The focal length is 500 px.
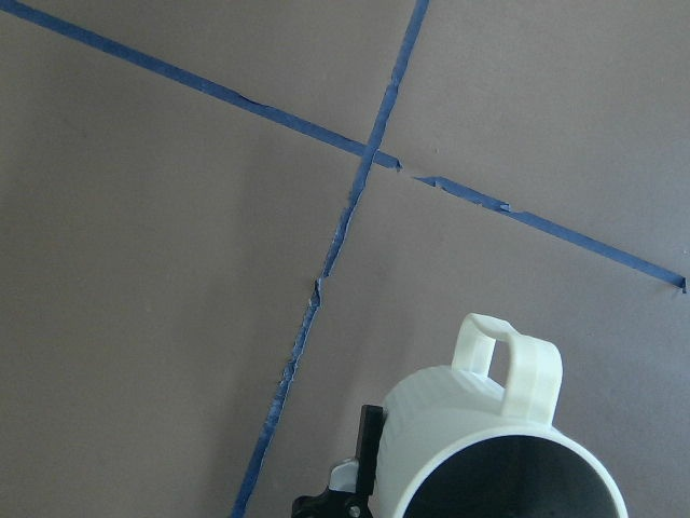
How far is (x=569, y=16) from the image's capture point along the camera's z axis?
42.4 cm

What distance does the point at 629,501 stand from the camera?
43.5cm

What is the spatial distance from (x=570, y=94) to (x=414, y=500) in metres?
0.36

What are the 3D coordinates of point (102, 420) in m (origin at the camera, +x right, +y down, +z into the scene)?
(-0.174, 0.114, 0.360)

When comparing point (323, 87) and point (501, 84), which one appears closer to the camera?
point (323, 87)

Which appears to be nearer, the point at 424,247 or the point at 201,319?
the point at 201,319

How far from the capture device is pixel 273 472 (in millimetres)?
381

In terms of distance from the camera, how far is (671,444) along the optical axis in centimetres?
44.1

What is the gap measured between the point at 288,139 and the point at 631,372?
1.154ft

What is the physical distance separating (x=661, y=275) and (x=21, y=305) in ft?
1.69

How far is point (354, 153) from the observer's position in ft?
1.29

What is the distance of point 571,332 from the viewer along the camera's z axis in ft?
1.39

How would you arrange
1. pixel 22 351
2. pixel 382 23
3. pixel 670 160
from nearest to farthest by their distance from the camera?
pixel 22 351
pixel 382 23
pixel 670 160

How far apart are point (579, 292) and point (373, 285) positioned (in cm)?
18.0

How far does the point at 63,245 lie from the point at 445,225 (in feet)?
0.94

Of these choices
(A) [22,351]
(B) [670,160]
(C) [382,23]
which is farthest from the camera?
(B) [670,160]

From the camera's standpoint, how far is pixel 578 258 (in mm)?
426

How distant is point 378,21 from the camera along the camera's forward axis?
1.297 ft

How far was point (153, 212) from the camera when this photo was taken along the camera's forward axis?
1.200 ft

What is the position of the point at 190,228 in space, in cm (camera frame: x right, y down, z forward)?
(-11.5, -2.5, 37.0)

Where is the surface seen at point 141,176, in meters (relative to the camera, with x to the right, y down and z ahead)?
(-0.148, -0.062, 0.364)

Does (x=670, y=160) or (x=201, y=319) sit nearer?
(x=201, y=319)

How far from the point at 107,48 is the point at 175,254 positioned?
0.16 metres
